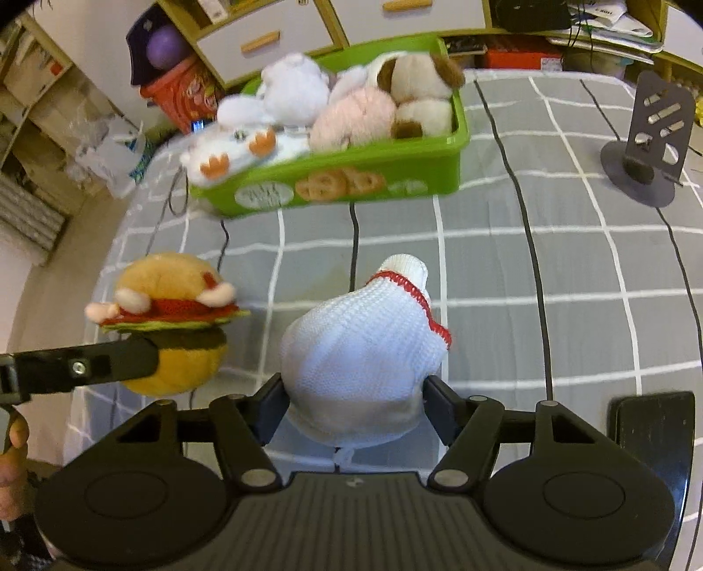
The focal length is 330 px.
Operator: How far away does the green bin near (440,176) sit from the point where this was shot?
Robot: Its depth is about 23.6 cm.
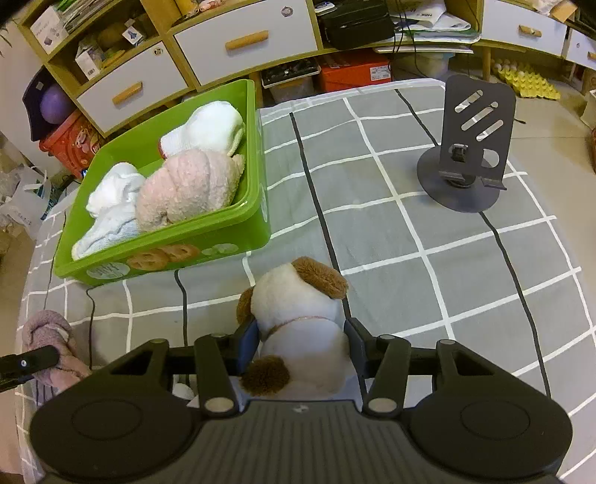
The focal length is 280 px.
Operator: How far away does the spot at pixel (249,163) sit from the point where this was shot?
Robot: Its depth is about 19.8 cm.
